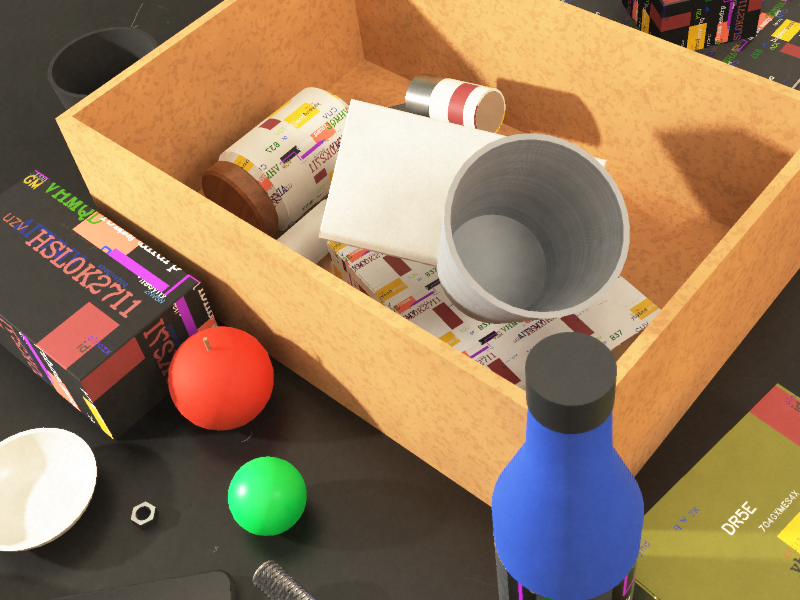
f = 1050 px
Operator: How far into the scene is the cup @ <531, 231>, counting from the camera? No need to be exact.
Robot: 56 cm.
Operator: Could you check if the nut @ <147, 521> is closer to the camera than 40 cm?
Robot: No.
Operator: From the camera, how far is the ball @ <267, 496>? No need to be exact.
Robot: 55 cm.
Operator: What distance separates the box @ <91, 304> from the camera? No need to be exact.
Robot: 62 cm.
Operator: Work out how far the surface at <450, 579> is from the camera's viewpoint. No need to be exact.
Robot: 55 cm.
Operator: Identify whichever of the surface at <543, 477> and the surface at <368, 195> lies farther from the camera.
Robot: The surface at <368, 195>.
